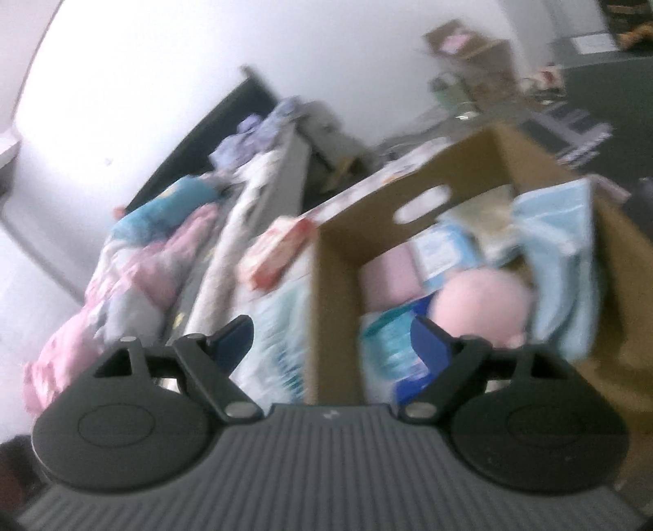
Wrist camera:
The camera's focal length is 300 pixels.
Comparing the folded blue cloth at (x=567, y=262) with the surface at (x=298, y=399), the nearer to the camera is the folded blue cloth at (x=567, y=262).
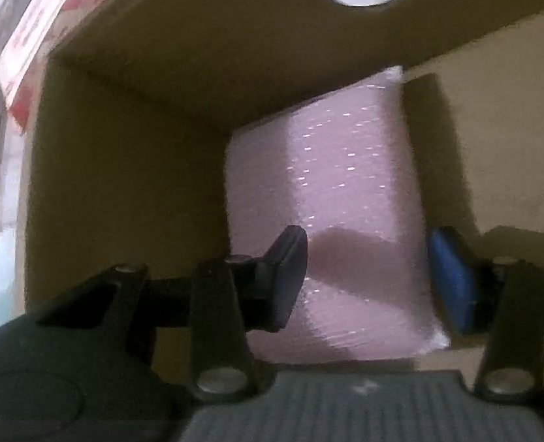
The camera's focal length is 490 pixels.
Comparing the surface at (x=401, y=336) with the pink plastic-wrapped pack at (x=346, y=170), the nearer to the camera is the surface at (x=401, y=336).
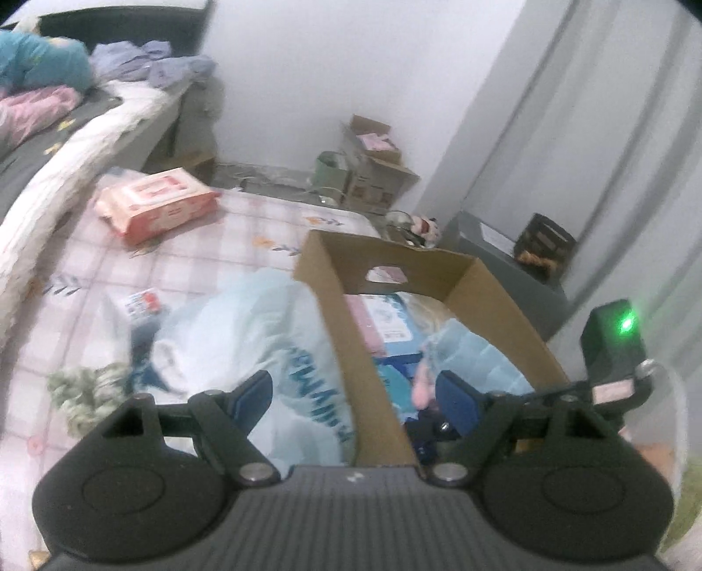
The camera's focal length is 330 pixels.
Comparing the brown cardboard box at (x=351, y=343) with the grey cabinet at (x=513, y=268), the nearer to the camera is the brown cardboard box.
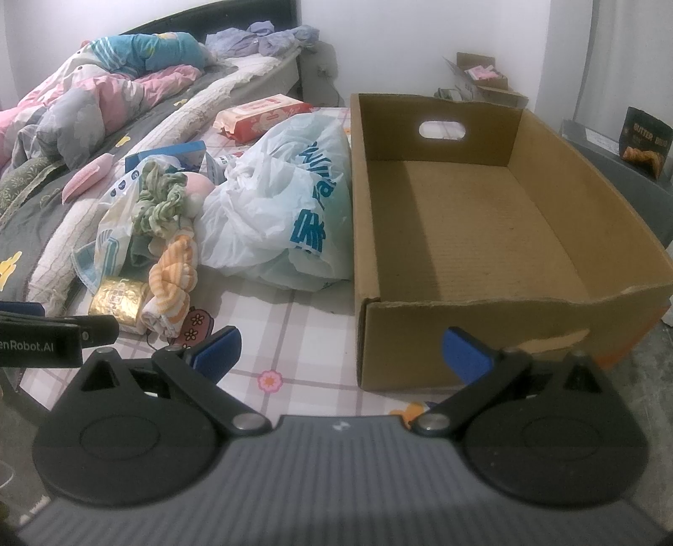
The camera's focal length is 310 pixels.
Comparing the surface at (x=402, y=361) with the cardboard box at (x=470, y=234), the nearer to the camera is the surface at (x=402, y=361).
